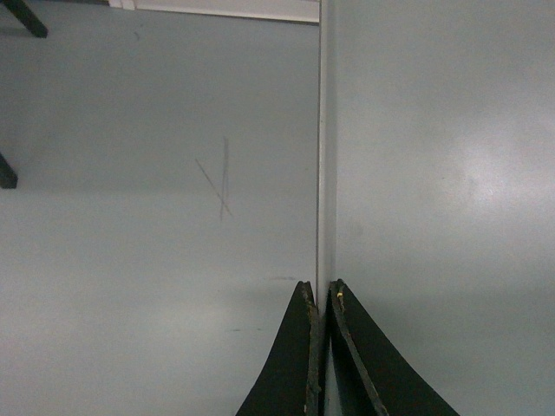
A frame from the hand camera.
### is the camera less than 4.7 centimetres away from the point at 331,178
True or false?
False

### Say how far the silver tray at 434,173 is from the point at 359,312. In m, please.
~0.061 metres

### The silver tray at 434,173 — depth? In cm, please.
~11.9 centimetres

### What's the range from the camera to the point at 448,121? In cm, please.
~12.3 centimetres

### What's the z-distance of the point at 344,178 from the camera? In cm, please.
~11.7 centimetres

